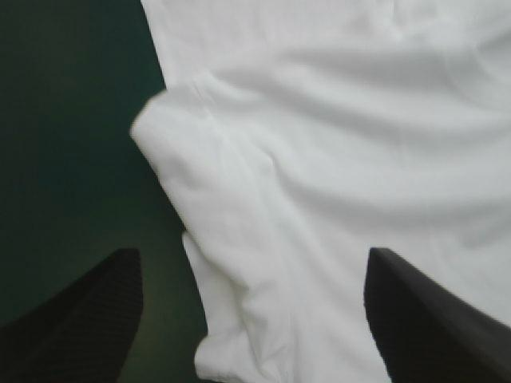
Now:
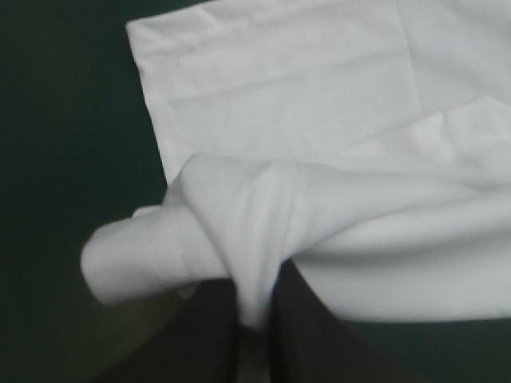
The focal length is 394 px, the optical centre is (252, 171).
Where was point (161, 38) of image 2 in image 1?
out of view
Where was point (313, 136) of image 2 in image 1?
[282, 34]
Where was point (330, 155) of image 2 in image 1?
[296, 49]
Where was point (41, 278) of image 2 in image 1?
[52, 158]
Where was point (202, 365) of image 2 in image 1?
on the gripper
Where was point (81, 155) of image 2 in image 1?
[87, 54]
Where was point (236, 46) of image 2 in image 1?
out of view
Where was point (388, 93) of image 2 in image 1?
out of view
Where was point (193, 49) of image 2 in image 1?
out of view
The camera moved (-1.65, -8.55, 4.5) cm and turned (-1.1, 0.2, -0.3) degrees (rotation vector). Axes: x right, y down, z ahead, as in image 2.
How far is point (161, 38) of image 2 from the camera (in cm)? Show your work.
Same point in image 1: out of view, so can't triangulate
Depth by eye ~ 25.6 cm
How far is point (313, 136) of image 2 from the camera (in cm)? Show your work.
Same point in image 1: (282, 34)
Lens distortion: small
With the camera's turn undone = (282, 34) rotated by (1.1, -0.2, 0.3) degrees = (282, 26)
Shift in y = 26 - 136 = -110 px
Pixels from centre = 26 - 171 = -145 px
Depth = (focal length * move down - pixels from centre * move ahead) / shift = (394 * (-8.55) - (-145) * 4.5) / (-110) = (-3368.7 - (-652.5)) / (-110) = -2716.2 / (-110) = 24.7 cm
